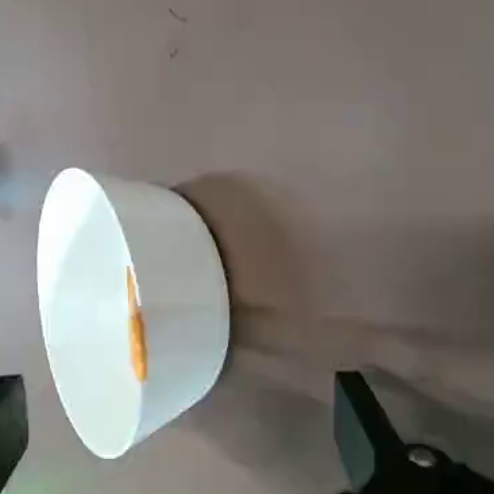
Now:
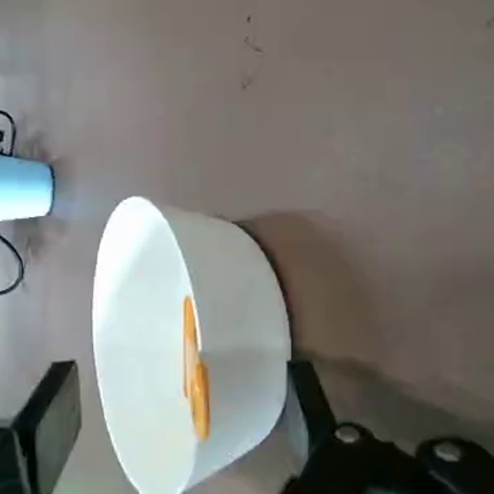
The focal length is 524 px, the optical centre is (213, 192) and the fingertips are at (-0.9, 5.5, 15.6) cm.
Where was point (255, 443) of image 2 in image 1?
[198, 397]
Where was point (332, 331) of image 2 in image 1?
[265, 283]
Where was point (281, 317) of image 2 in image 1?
[218, 276]
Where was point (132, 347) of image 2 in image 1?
[79, 323]
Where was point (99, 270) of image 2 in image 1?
[40, 248]
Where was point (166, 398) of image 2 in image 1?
[114, 368]
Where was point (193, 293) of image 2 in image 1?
[132, 261]
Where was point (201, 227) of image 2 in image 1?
[138, 195]
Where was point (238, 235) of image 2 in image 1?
[174, 200]
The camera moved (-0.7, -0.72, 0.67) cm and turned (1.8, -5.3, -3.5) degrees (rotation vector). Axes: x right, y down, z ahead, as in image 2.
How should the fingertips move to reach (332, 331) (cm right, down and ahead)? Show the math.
Match in image 1: (265, 283)
Lens distortion: small
Without the rotation = (265, 283) rotated by (-1.8, 5.3, 3.5) degrees = (309, 306)
Disparity in y = 306 - 331 = -25 px
Pixels from centre = 306 - 192 = 114 px
Depth = (focal length · move down - pixels from centre · move ahead) / disparity = (524 · (-0.72) - 114 · 0.67) / (-25) = (-377.28 - 76.38) / (-25) = -453.66 / (-25) = 18.1 cm
Right of the camera = (x - centre x) · depth / focal length = (332 - 213) · 18.1 / 524 = 4.1 cm
Down from the camera = (y - centre y) · depth / focal length = (331 - 192) · 18.1 / 524 = 4.8 cm
From the fingertips = (right, down, depth) - fingertips = (4.1, 4.8, 18.1) - (-0.9, 5.5, 15.6) = (5.0, -0.7, 2.5) cm
Between the fingers? no
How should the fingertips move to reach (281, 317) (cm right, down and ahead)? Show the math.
Match in image 1: (218, 276)
Lens distortion: small
Without the rotation = (218, 276) rotated by (-1.8, 5.3, 3.5) degrees = (261, 295)
Disparity in y = 295 - 317 = -22 px
Pixels from centre = 295 - 192 = 103 px
Depth = (focal length · move down - pixels from centre · move ahead) / disparity = (524 · (-0.72) - 103 · 0.67) / (-22) = (-377.28 - 69.01) / (-22) = -446.29 / (-22) = 20.3 cm
Right of the camera = (x - centre x) · depth / focal length = (281 - 213) · 20.3 / 524 = 2.6 cm
Down from the camera = (y - centre y) · depth / focal length = (317 - 192) · 20.3 / 524 = 4.8 cm
From the fingertips = (right, down, depth) - fingertips = (2.6, 4.8, 20.3) - (-0.9, 5.5, 15.6) = (3.5, -0.7, 4.7) cm
Between the fingers? no
